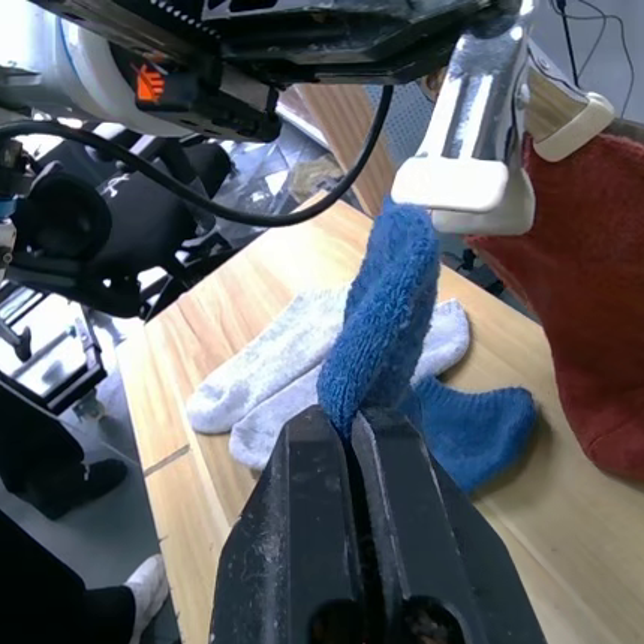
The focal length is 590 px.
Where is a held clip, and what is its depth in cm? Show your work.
Pixel: (471, 138)
Opposite edges: (462, 36), (463, 234)
Span in pixels = √((463 − 462)² + (234 − 36)²) = 198 px
True span ≈ 4.1 cm
Distance = focal length × true span ÷ span in pixels = 590 × 4.1 ÷ 198 = 12.2 cm
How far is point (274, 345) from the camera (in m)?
0.494
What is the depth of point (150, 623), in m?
1.215
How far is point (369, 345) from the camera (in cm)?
9.6
